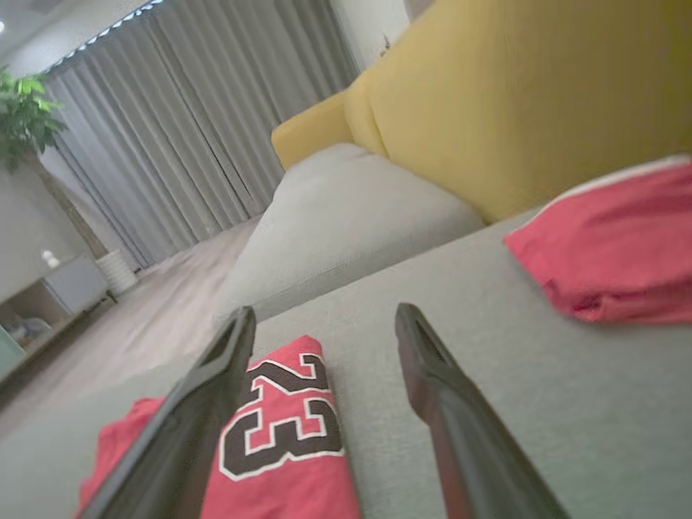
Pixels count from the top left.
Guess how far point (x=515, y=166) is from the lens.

22.1 inches

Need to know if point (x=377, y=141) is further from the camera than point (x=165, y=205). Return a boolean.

false

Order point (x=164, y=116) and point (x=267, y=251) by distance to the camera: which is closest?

point (x=267, y=251)

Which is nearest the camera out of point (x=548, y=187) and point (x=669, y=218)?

point (x=669, y=218)

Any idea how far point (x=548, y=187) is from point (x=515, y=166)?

2.3 inches

